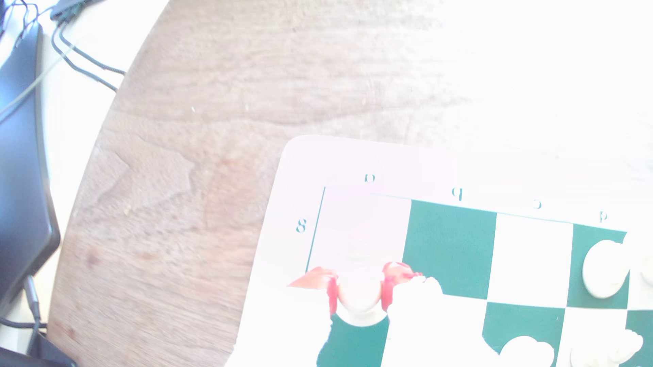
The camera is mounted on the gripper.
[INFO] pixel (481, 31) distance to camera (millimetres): 198
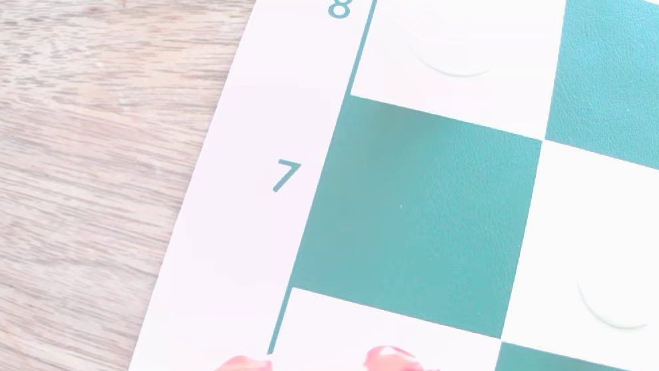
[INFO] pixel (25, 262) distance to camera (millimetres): 144
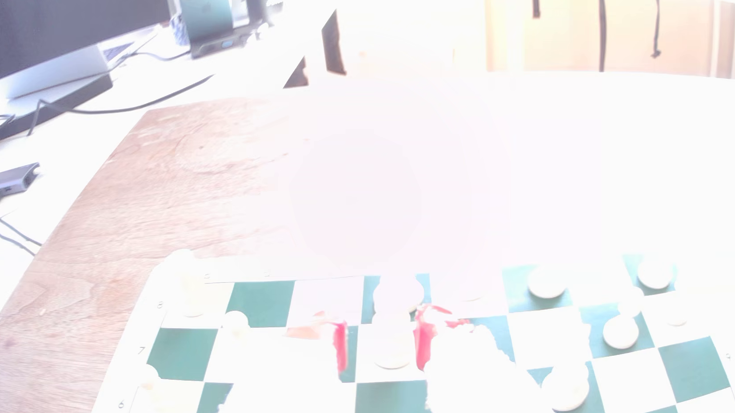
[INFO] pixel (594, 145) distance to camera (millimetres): 400
